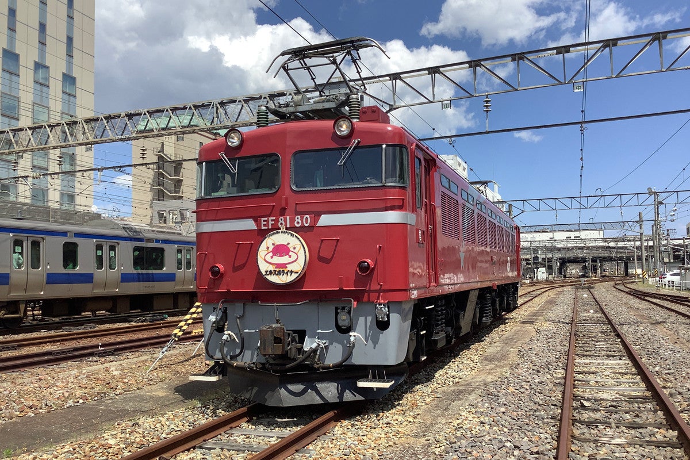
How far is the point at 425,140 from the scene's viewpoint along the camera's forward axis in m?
15.9

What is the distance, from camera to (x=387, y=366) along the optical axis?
7.04m

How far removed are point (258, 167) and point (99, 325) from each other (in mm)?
13335

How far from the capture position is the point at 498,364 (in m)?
10.1

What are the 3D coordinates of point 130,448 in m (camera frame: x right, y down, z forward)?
(-2.13, 2.17, 5.59)

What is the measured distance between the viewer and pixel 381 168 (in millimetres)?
6859

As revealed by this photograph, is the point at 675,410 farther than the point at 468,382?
No

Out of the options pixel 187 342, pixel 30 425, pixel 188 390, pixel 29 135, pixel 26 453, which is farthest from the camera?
pixel 29 135

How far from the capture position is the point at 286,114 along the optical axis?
8781mm

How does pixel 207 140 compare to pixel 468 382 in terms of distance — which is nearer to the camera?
pixel 468 382

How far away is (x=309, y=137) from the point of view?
7.13 meters

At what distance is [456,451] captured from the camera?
210 inches

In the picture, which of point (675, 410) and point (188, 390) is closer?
point (675, 410)

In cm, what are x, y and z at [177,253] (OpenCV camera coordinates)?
(-656, 94, 2209)

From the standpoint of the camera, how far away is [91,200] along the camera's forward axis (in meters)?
46.9

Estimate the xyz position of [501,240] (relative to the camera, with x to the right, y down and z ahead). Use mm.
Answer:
(4642, 316, 16719)

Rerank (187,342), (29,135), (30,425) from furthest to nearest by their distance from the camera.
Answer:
(29,135)
(187,342)
(30,425)

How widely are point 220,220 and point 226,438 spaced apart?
2779 millimetres

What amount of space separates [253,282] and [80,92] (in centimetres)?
4629

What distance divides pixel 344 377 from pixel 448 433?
55.6 inches

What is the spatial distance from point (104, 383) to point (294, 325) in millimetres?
3786

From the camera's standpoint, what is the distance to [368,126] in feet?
23.0

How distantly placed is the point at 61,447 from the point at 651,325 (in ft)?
53.4
